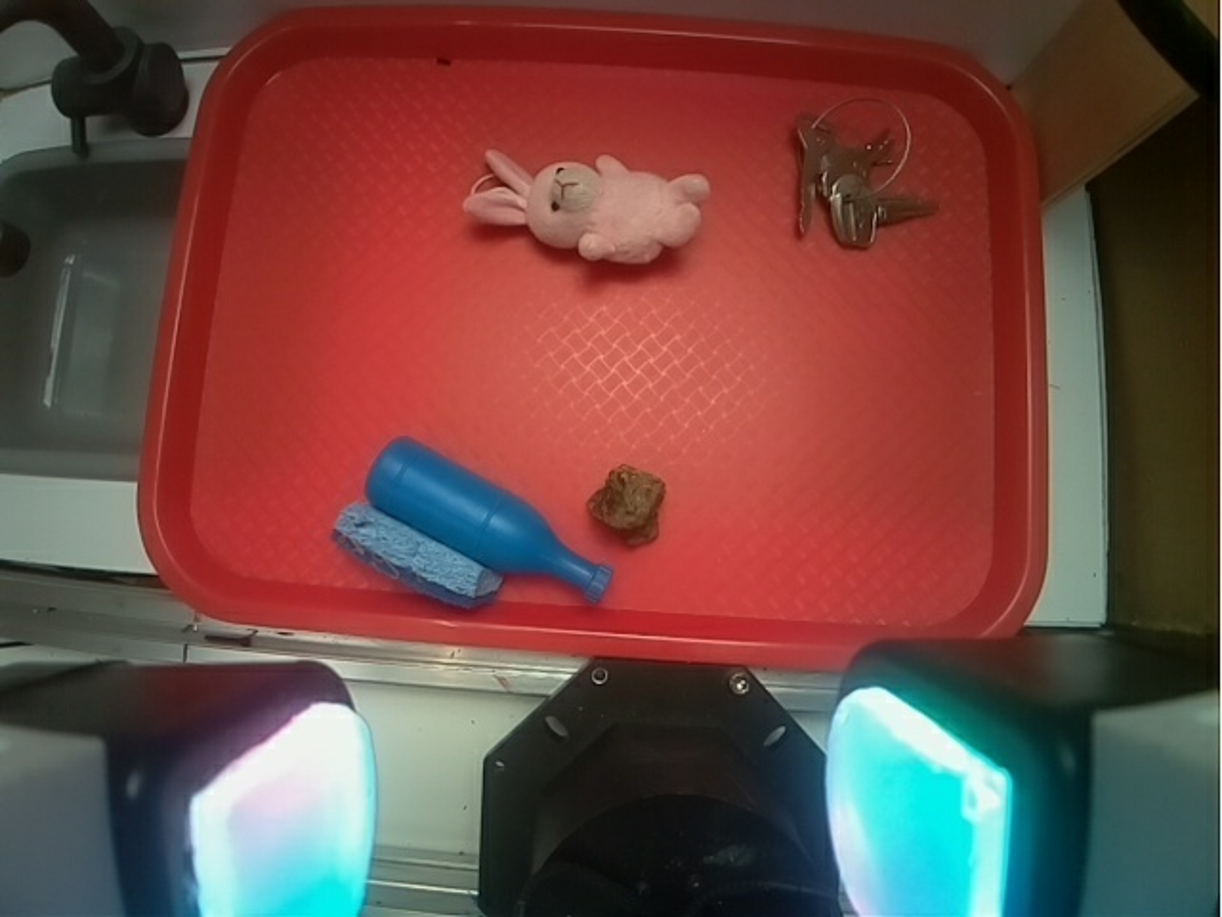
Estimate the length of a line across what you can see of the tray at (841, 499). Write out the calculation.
Real size ≈ 41.4 cm
Opposite edges: (164, 304), (1044, 366)
Apparent size = sqrt((1044 - 164)^2 + (366 - 304)^2) = 882 px
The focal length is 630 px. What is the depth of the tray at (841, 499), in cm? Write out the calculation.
Depth = focal length * real size / apparent size = 630 * 41.4 / 882 = 29.6 cm
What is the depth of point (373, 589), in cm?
28.6
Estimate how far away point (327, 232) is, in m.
0.304
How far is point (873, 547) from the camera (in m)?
0.289
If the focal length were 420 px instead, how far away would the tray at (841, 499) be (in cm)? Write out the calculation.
Depth = focal length * real size / apparent size = 420 * 41.4 / 882 = 19.7 cm
